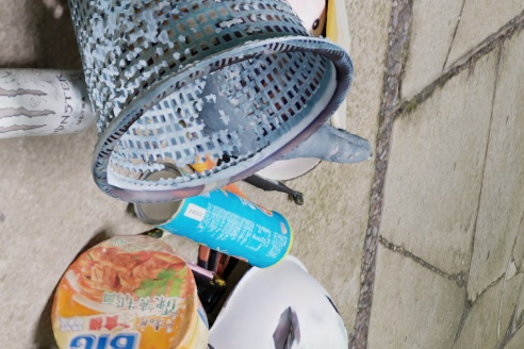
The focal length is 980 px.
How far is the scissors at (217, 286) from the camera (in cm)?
122.5
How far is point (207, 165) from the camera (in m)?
1.127
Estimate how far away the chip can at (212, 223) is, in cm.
109.0
